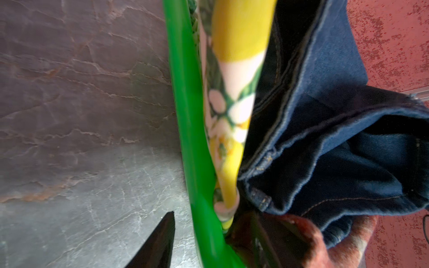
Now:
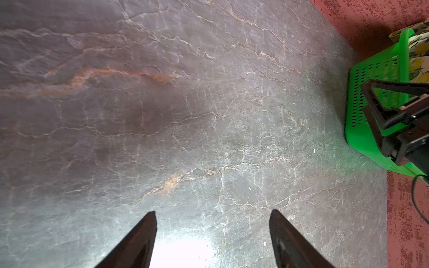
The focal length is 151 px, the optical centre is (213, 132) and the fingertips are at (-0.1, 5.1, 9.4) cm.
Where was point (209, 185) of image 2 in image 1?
out of view
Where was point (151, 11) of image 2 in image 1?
[29, 107]
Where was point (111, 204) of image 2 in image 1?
out of view
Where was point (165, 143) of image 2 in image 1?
out of view
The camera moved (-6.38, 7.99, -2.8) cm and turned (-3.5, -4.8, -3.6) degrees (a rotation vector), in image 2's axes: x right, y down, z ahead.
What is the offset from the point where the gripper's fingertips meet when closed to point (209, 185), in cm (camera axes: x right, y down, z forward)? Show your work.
In image 1: out of view, so can't triangulate
Estimated depth ≈ 17.4 cm
Right of the camera ≈ -0.4 cm
Down from the camera ≈ 5.7 cm
Offset = (right, down, depth) - fingertips = (-0.4, 5.7, 17.4) - (-0.1, 5.1, 9.4) = (-0.3, 0.6, 8.0) cm
Between the fingers? no
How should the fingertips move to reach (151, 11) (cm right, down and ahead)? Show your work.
In image 1: (29, 107)
Lens distortion: small
With the camera's turn undone = (29, 107) rotated by (3.5, 4.8, 3.6) degrees = (57, 90)
Shift in x = 57 - 151 = -94 px
Pixels from centre = 57 - 213 = -156 px
Depth = (focal length * move right - pixels from centre * move ahead) / shift = (151 * (-6.38) - (-156) * (-2.8)) / (-94) = (-963.38 - 436.8) / (-94) = -1400.18 / (-94) = 14.9 cm
Right of the camera ≈ -6.1 cm
Down from the camera ≈ -11.2 cm
Offset = (right, down, depth) - fingertips = (-6.1, -11.2, 14.9) - (-0.1, 5.1, 9.4) = (-6.0, -16.3, 5.5) cm
Between the fingers? no
